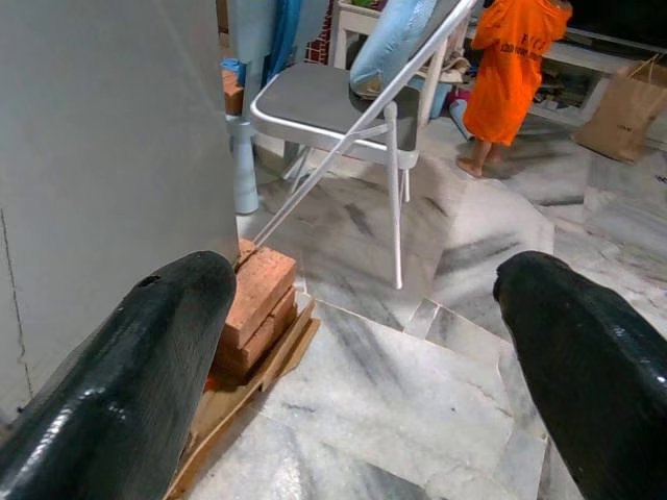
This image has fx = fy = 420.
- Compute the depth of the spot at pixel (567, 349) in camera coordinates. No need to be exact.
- ~75 mm
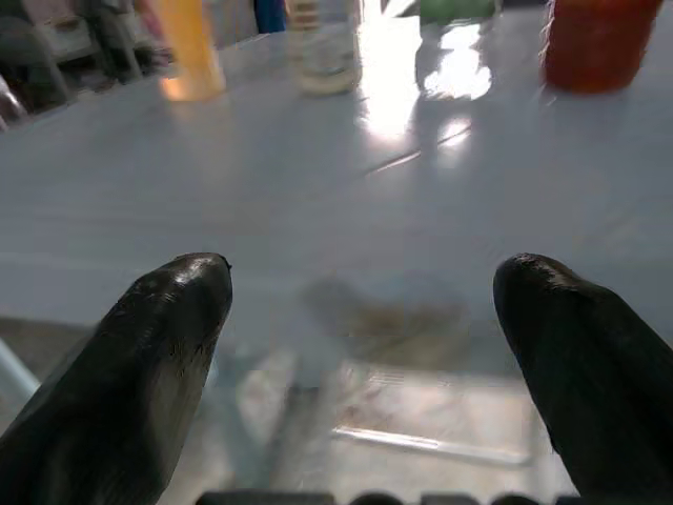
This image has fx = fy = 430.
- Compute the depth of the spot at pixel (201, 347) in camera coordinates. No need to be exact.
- ~87 mm
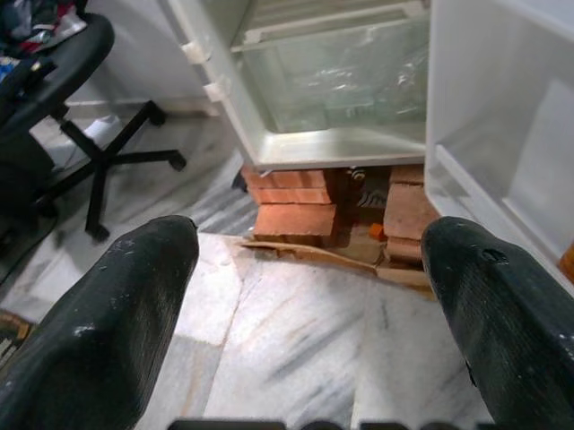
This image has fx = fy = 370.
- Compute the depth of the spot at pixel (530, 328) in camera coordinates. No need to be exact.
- ~60 mm
